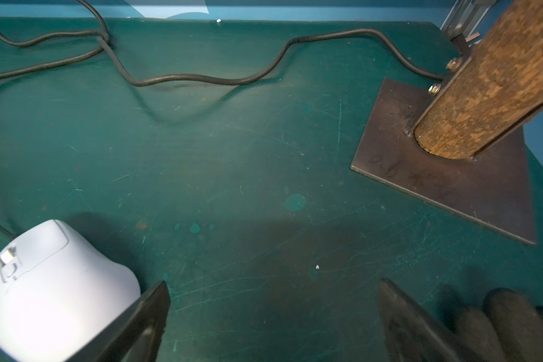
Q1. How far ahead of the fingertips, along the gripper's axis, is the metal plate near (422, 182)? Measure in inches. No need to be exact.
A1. 4 inches

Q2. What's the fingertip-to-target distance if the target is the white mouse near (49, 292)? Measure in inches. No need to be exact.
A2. 5 inches

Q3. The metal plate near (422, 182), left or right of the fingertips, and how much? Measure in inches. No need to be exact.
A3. right 6 inches

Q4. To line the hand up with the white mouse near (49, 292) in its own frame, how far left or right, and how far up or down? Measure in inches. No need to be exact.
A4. left 5 inches, down 1 inch

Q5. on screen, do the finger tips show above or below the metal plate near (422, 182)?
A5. below

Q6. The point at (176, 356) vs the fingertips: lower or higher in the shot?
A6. lower

